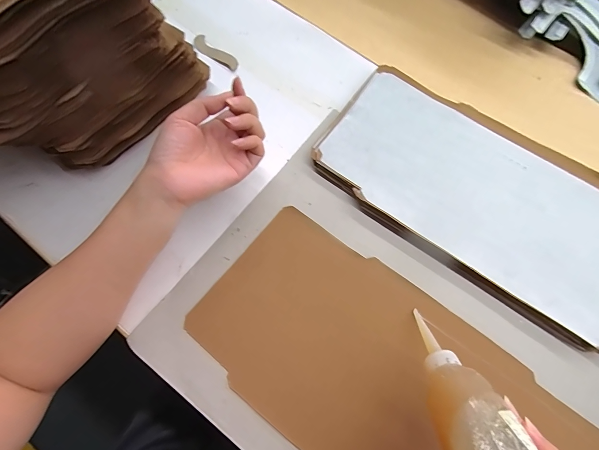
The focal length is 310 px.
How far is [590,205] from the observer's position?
356mm

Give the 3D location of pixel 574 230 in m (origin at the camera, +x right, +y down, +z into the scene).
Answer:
(0.304, 0.006, 0.347)

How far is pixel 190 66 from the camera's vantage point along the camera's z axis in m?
0.372

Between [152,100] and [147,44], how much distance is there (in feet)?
0.197

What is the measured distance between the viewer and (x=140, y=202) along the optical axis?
10.80 inches

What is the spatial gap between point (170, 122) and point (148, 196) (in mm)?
70

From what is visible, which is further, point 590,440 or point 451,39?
point 451,39

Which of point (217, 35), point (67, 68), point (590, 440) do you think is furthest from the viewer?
point (217, 35)

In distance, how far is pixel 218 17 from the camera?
0.450 m

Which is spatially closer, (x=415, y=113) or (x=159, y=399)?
(x=415, y=113)

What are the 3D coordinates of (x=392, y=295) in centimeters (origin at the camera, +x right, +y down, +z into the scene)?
(10.2, 7.7, 34.4)

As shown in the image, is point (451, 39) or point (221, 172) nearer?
point (221, 172)

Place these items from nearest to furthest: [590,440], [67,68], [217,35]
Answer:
1. [67,68]
2. [590,440]
3. [217,35]

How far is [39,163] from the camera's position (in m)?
0.349

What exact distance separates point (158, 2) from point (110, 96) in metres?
0.253

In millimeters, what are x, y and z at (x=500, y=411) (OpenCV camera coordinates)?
(141, 131, 221)

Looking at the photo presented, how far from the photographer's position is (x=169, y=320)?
320 millimetres

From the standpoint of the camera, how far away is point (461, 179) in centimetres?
37.4

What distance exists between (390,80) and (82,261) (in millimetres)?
403

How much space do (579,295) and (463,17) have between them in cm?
41.2

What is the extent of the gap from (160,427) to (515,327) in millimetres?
445

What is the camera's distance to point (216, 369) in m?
0.306

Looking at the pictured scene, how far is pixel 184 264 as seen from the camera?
1.121 feet
